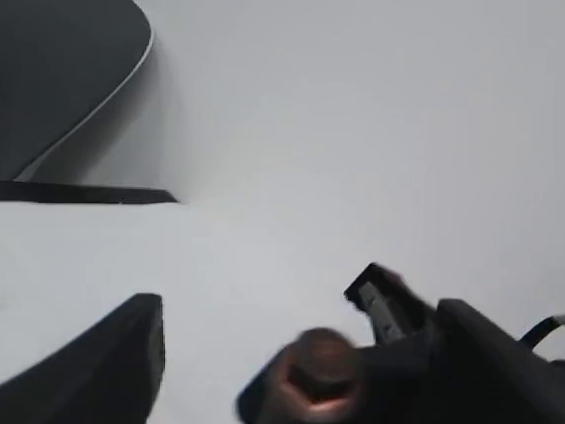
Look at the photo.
I'd like to know the distance between the surface at (247, 20) and the surface at (312, 379). [centimeters] Roughly is fine.
=> 84 centimetres
I'd like to know the distance between the surface at (33, 238) and the surface at (334, 44). [centimeters] Roughly is fine.
=> 53 centimetres
I'd like to know the distance between the surface at (521, 159) and the surface at (442, 182). [centimeters] Roughly is fine.
=> 11 centimetres
